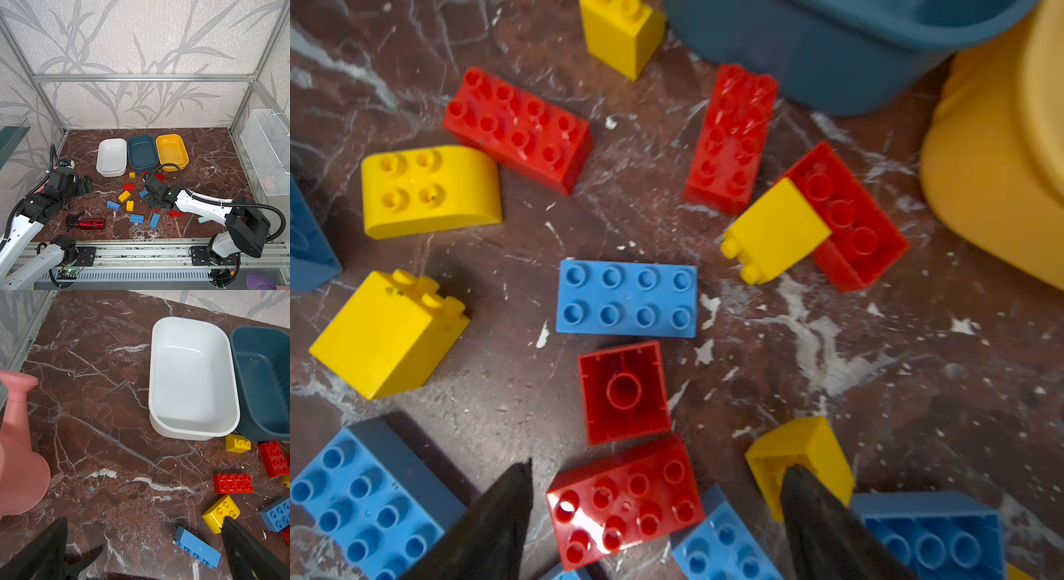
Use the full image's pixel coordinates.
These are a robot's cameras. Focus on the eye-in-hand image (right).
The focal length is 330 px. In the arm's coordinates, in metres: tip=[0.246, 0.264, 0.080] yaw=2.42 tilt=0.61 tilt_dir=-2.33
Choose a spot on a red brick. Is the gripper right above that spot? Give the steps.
Red brick: at (625, 499)
Going straight down, the gripper lands at: (646, 446)
Error right in the picture ≈ -0.010 m
Error up in the picture ≈ -0.027 m
Picture right, in the arm's axes = (cos(yaw), sin(yaw)) = (cos(2.42), sin(2.42)) = (-0.751, 0.661)
Picture up, in the arm's axes = (-sin(yaw), cos(yaw)) = (-0.661, -0.751)
Move = error right × picture right + error up × picture up = -0.010 × (-0.751, 0.661) + (-0.027) × (-0.661, -0.751) = (0.025, 0.014) m
Target = tip + move = (0.246, 0.264) + (0.025, 0.014) = (0.271, 0.278) m
Distance to move = √(0.025² + 0.014²) = 0.029 m
Lined up (within 0.02 m)? 0.029 ≥ 0.02, so no
